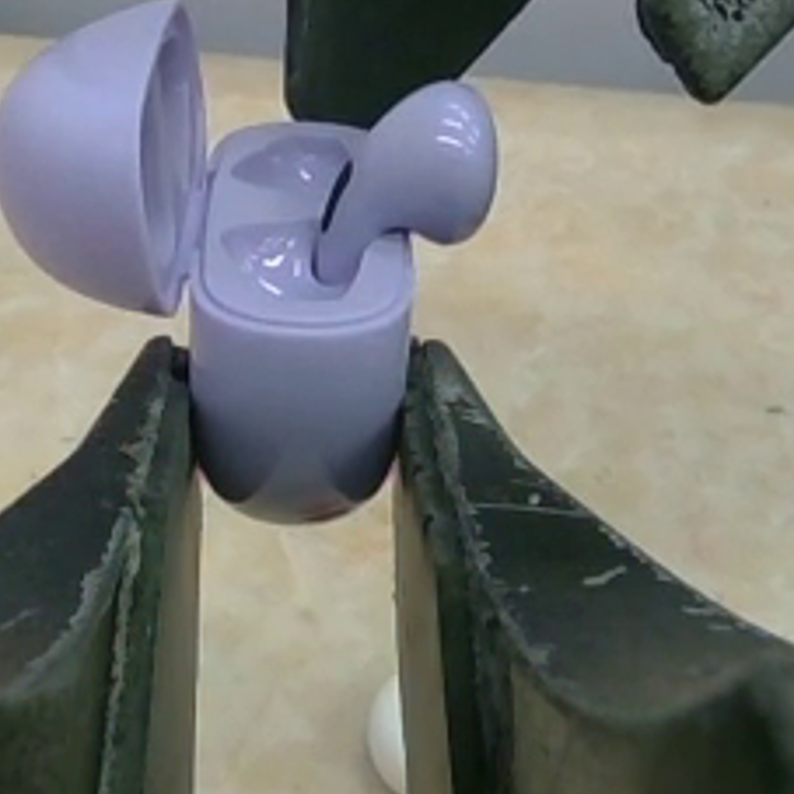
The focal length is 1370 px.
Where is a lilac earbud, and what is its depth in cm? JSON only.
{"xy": [424, 173], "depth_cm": 12.4}
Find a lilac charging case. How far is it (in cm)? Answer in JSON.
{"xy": [120, 197], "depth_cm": 11.7}
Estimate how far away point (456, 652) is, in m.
0.089
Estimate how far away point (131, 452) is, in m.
0.110
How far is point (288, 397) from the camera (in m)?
0.119
